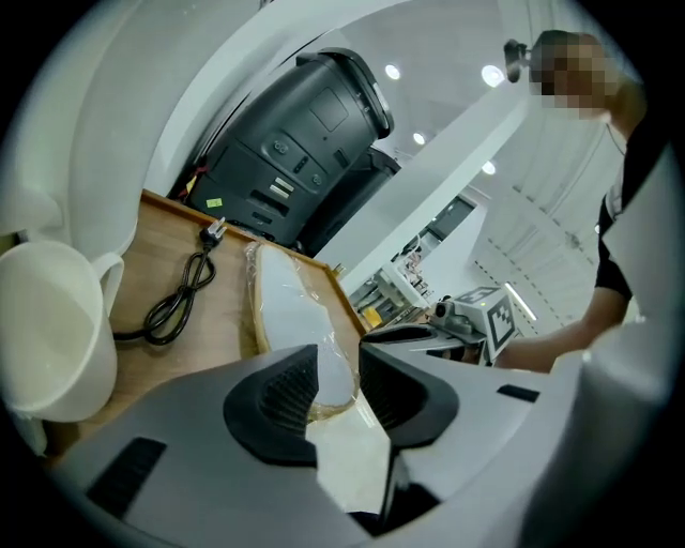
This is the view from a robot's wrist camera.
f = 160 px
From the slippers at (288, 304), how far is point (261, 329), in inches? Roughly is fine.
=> 2
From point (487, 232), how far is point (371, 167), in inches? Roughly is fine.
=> 140
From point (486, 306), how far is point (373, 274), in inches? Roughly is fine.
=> 31
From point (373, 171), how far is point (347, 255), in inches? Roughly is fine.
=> 26
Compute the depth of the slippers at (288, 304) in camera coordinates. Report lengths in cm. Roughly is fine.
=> 20
